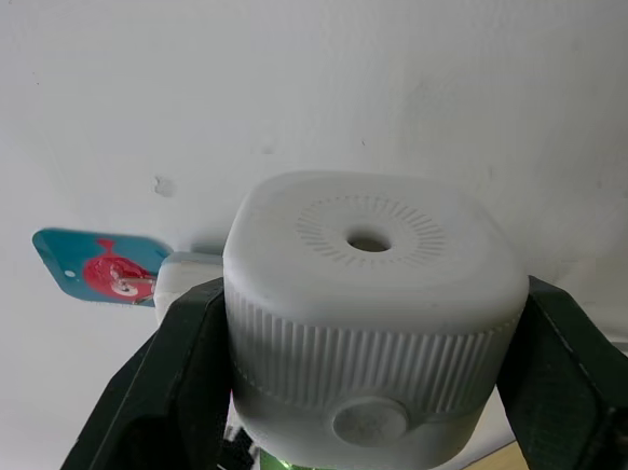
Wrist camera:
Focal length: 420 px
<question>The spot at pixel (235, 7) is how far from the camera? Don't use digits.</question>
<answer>Five inches</answer>
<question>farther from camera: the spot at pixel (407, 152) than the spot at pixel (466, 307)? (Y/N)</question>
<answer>Y</answer>
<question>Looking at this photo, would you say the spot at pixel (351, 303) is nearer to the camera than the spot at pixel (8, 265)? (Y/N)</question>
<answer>Y</answer>
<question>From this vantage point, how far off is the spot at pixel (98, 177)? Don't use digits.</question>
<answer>Eight inches</answer>
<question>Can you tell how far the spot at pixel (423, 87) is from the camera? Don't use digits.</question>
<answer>Six inches</answer>
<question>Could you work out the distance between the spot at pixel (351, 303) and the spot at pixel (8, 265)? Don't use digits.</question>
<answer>Ten inches</answer>
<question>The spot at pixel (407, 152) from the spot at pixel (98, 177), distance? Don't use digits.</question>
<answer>Five inches</answer>
